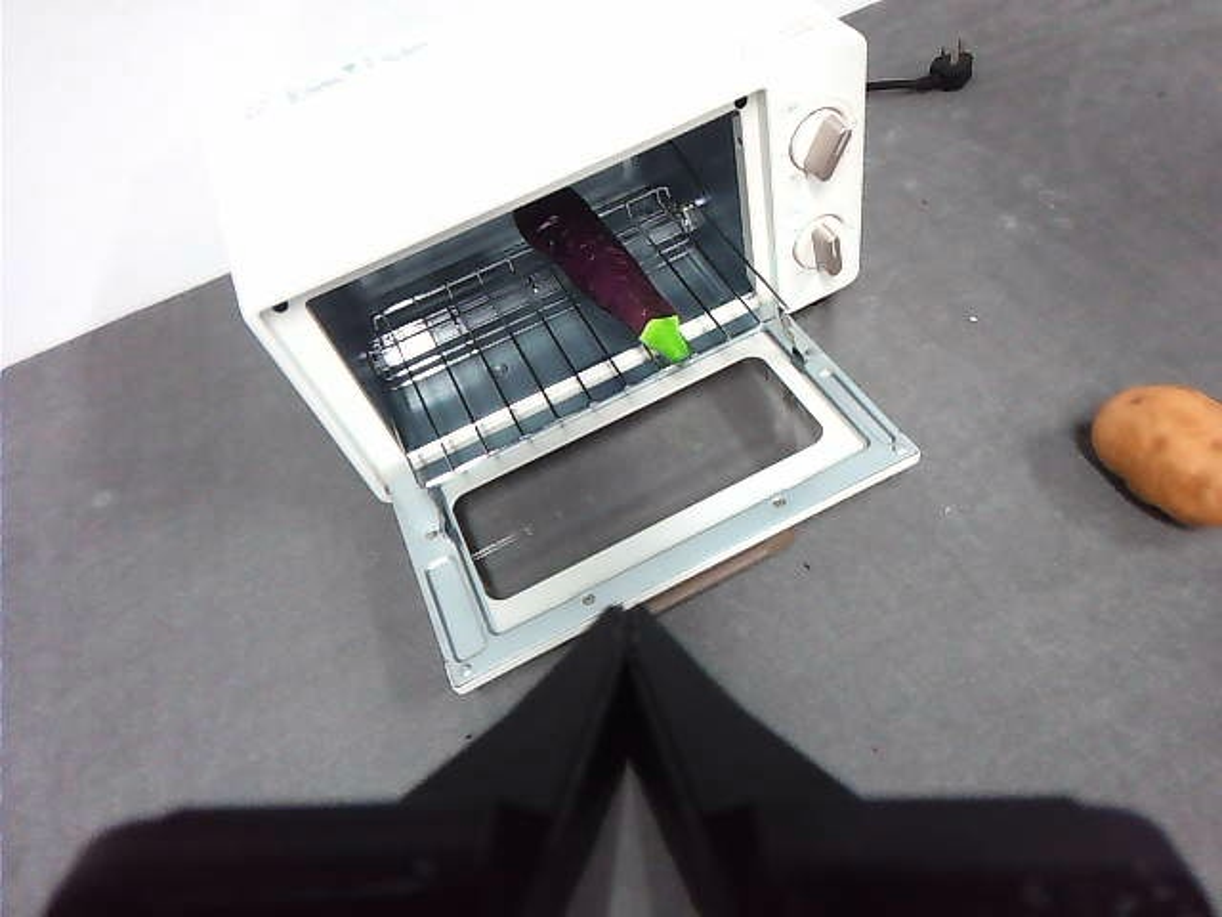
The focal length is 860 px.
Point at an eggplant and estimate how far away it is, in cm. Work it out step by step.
Pixel: (594, 274)
Edge pixels: (588, 297), (630, 255)
Size in the image = sqrt((630 - 588)^2 + (297 - 255)^2) = 59 px
Physical size ≈ 3.7 cm
Depth = focal length * physical size / size in the image = 860 * 3.7 / 59 = 53.9 cm
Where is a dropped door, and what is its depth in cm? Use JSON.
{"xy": [650, 488], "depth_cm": 57.2}
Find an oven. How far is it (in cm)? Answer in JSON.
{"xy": [571, 172], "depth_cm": 44.5}
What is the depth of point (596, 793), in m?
0.10
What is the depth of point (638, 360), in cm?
57.8
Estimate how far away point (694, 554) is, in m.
0.48
